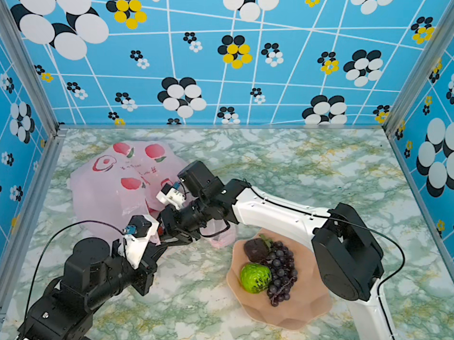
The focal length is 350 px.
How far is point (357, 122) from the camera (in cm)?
125.6
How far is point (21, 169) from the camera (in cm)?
113.0
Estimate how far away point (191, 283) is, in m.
0.89
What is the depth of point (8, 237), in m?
1.01
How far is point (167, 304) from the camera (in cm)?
85.4
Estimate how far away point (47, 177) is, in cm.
112.3
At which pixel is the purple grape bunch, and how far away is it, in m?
(282, 284), 0.830 m
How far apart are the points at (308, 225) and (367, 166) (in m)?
0.68
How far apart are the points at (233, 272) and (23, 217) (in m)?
0.66
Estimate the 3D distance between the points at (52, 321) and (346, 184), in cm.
88.4
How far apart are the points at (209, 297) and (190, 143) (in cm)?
50.9
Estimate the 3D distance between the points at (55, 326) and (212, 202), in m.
0.35
